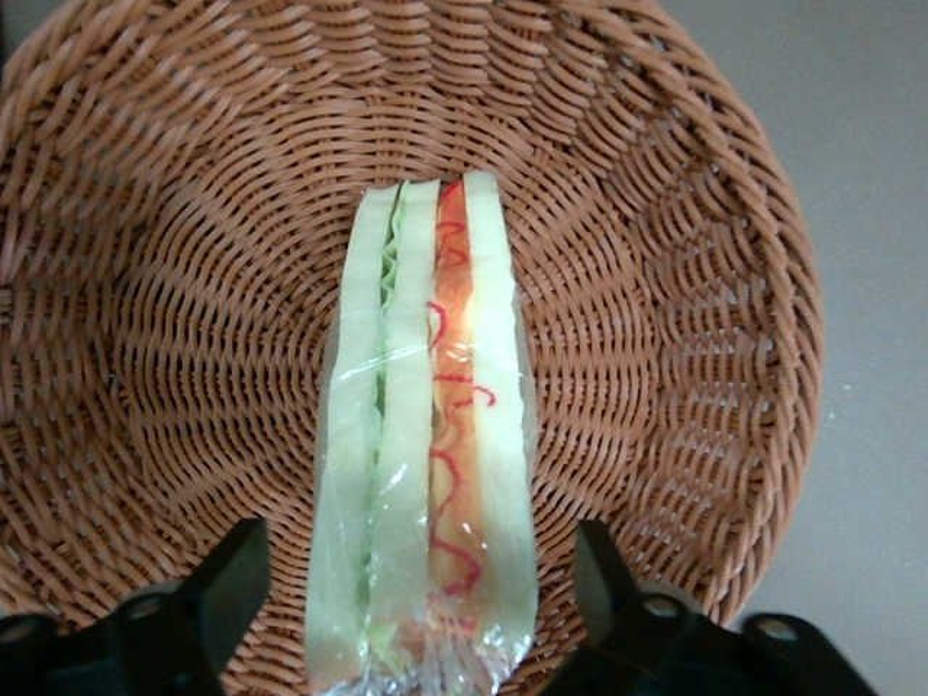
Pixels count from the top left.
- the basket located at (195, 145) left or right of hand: left
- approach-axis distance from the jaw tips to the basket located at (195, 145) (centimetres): 6.4
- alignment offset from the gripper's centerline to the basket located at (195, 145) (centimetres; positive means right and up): [-8.8, 12.1]
